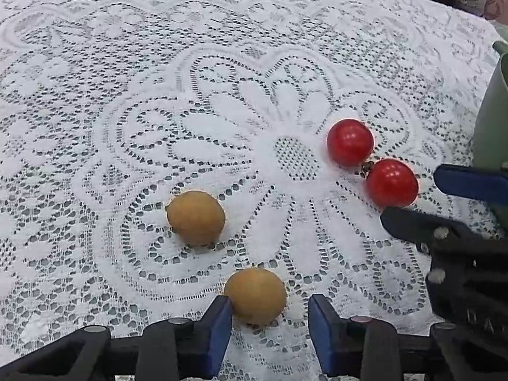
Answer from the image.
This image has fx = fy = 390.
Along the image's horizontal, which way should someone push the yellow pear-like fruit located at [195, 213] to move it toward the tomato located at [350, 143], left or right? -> right
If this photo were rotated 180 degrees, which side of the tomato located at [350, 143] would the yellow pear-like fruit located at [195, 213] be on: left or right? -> right
